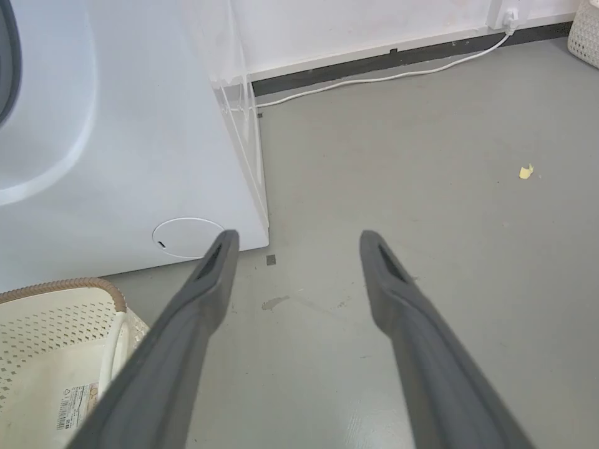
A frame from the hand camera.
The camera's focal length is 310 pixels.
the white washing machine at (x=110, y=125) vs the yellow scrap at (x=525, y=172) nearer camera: white washing machine
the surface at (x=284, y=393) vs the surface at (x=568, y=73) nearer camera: surface at (x=284, y=393)
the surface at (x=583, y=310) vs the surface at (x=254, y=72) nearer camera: surface at (x=583, y=310)
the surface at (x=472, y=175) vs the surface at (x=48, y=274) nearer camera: surface at (x=48, y=274)
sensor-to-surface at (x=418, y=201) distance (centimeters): 61.7
